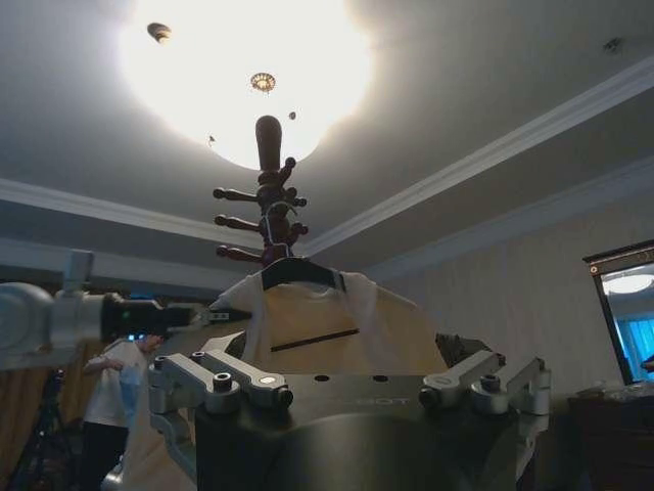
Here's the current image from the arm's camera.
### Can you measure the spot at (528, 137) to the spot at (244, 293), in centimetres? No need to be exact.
About 262 centimetres apart.

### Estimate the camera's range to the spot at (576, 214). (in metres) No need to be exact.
Looks like 3.25 metres.

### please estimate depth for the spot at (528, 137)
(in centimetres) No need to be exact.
Around 260 centimetres.

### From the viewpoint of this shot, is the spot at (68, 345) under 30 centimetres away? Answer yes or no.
no

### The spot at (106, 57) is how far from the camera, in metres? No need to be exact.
Roughly 1.86 metres.

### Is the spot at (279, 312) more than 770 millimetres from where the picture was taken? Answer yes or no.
no

